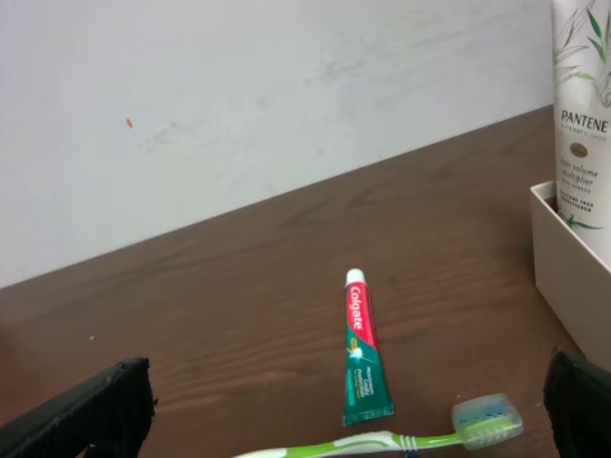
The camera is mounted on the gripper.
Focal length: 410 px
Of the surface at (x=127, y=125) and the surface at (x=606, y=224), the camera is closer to the surface at (x=606, y=224).
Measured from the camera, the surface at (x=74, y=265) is 66.9 centimeters away.
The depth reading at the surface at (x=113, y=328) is 47.3 centimeters.
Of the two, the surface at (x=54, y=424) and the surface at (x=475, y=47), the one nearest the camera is the surface at (x=54, y=424).
